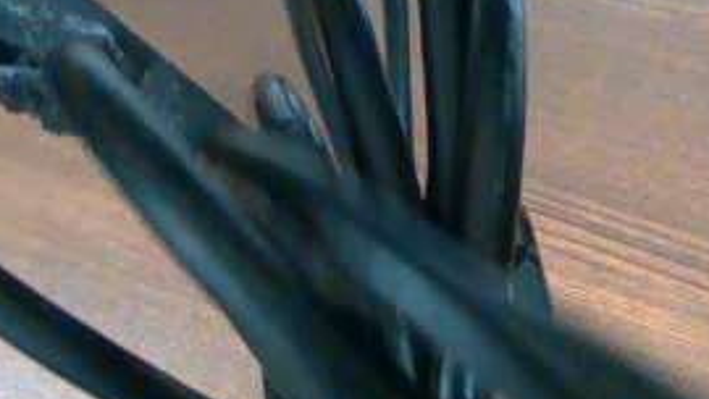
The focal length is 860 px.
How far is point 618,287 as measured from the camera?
45.1 cm

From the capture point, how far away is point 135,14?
25.24 inches

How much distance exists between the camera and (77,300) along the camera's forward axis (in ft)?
1.769

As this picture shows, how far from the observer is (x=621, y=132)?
0.493 meters

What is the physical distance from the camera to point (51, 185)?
0.587 m

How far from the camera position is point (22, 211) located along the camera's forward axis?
58.4cm

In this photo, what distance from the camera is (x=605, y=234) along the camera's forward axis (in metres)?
0.467

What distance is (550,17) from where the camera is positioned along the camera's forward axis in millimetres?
544

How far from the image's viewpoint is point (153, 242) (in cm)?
54.4
